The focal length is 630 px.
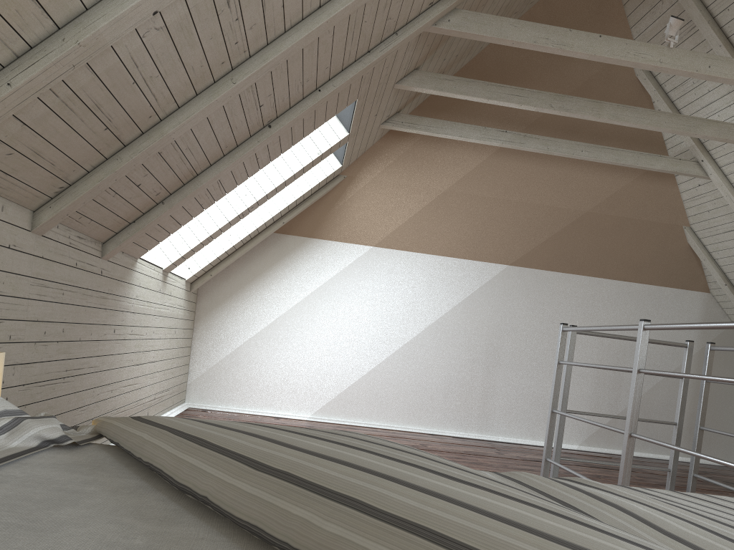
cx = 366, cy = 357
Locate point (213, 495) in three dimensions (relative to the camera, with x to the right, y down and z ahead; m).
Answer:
(-0.12, 0.11, 0.51)

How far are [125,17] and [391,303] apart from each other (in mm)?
3438

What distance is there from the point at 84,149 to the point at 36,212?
10.2 inches

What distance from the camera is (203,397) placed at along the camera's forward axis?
14.6 ft

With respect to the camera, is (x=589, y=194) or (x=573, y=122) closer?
(x=573, y=122)

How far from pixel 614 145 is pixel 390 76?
6.24 ft

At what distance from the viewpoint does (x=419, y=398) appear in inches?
181

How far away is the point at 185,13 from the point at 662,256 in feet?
13.5

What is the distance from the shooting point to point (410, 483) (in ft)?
1.48

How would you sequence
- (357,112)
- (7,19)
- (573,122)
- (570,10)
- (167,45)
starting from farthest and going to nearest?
(573,122)
(570,10)
(357,112)
(167,45)
(7,19)

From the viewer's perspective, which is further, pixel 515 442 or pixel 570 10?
pixel 515 442

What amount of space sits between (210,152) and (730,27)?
266 centimetres

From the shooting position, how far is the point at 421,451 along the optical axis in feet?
2.04

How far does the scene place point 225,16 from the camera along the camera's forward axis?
4.89 ft

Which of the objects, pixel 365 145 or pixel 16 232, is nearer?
pixel 16 232

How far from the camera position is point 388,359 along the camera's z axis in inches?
179

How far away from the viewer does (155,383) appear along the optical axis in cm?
346

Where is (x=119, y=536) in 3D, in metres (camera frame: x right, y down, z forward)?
(-0.18, 0.13, 0.45)

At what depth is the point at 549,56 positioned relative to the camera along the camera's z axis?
12.3ft

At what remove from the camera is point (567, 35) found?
254 cm

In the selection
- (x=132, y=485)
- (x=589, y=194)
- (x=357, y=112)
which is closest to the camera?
(x=132, y=485)

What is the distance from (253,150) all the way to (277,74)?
1.37ft

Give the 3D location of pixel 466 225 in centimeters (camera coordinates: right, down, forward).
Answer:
(70, -92, 442)
